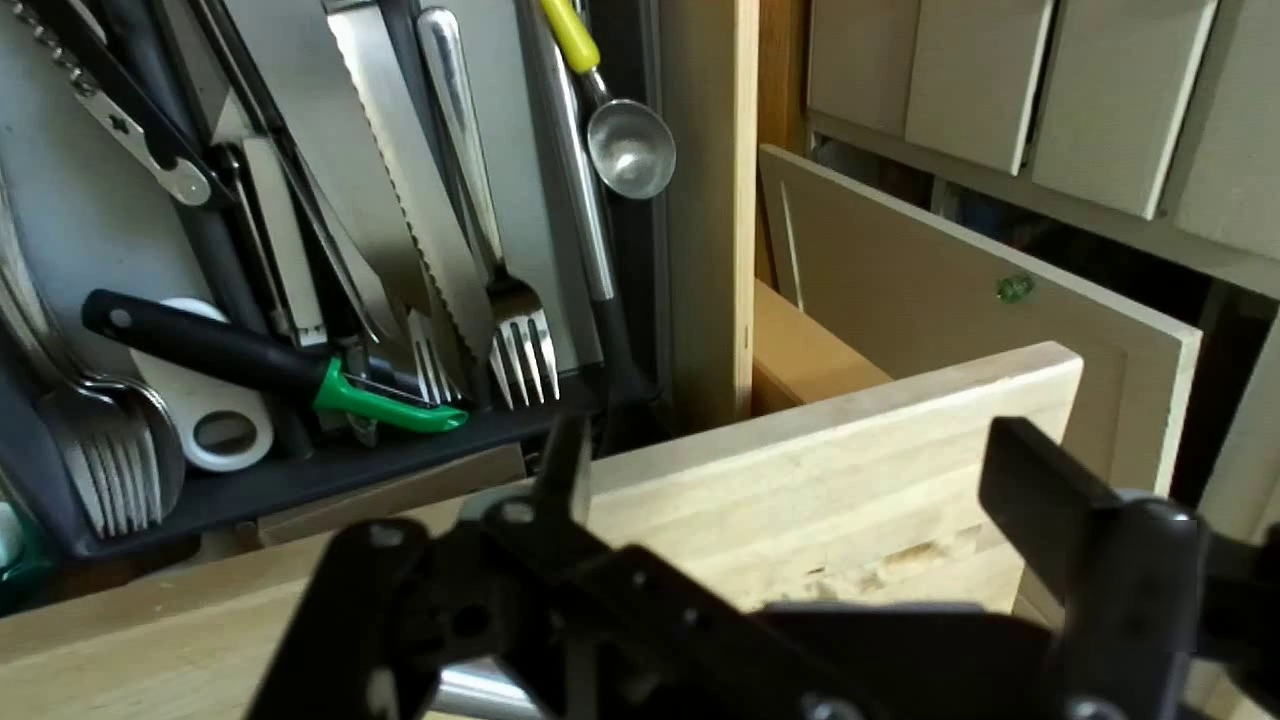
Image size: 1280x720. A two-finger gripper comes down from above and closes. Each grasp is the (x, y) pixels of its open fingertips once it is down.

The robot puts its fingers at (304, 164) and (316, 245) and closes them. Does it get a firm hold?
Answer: No

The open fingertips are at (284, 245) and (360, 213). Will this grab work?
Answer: Yes

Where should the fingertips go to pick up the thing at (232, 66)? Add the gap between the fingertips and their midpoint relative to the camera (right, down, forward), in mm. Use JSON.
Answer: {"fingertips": [[288, 220], [338, 203]], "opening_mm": 25, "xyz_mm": [-165, -75, 364]}

